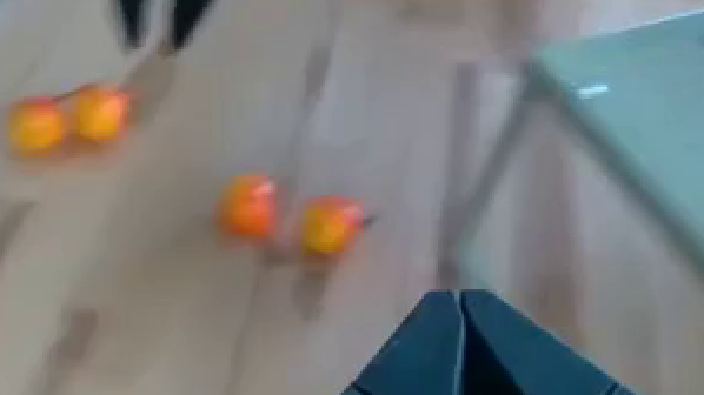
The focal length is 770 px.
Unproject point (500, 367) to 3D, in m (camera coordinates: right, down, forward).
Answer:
(0.016, 0.018, 0.079)

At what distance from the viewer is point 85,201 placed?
1.399ft

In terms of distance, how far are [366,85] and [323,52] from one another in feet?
0.14

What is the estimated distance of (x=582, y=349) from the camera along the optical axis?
0.41 m

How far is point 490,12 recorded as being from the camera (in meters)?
0.60

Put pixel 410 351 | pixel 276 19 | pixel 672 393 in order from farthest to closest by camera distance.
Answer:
pixel 276 19, pixel 672 393, pixel 410 351

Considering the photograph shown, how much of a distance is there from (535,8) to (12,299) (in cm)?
44.6

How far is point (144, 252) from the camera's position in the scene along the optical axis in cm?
41.1

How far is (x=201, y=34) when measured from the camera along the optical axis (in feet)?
1.74

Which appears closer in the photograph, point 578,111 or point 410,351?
point 410,351

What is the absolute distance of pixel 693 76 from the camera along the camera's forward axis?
333 millimetres

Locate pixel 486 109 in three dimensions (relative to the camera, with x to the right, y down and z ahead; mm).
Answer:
(95, -62, 528)

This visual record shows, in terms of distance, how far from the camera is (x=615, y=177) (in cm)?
29.6

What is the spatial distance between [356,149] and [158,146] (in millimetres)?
120

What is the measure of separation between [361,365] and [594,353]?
130mm

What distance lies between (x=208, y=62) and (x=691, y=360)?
0.35m

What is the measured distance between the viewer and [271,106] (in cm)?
49.7

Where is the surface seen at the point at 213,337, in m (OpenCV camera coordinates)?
(-0.068, 0.069, 0.385)

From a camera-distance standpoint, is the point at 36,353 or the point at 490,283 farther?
the point at 490,283

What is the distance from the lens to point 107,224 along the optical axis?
1.373ft

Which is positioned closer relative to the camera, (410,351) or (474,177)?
(410,351)

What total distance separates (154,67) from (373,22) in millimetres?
167

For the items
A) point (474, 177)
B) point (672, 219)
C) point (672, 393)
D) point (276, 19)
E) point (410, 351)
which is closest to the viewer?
point (410, 351)
